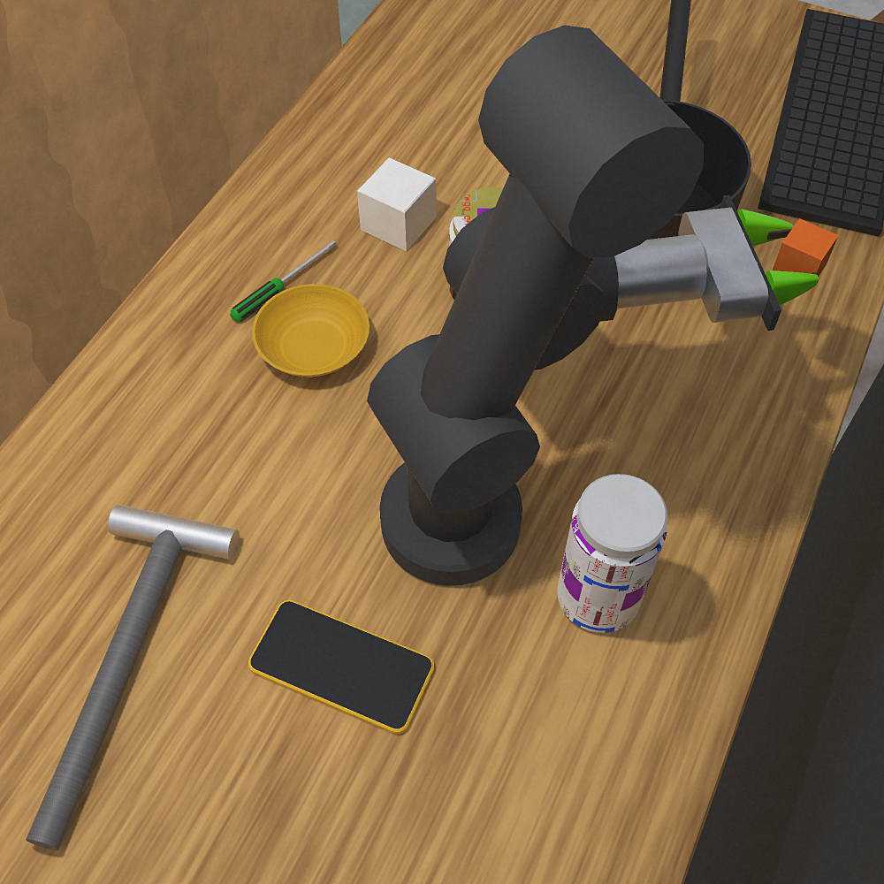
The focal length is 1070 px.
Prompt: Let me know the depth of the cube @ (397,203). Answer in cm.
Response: 108.6 cm

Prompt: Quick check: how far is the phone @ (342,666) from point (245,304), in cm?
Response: 39.5 cm

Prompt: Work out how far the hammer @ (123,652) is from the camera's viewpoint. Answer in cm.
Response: 85.8 cm

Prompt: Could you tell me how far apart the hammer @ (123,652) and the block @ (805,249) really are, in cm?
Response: 64.6 cm

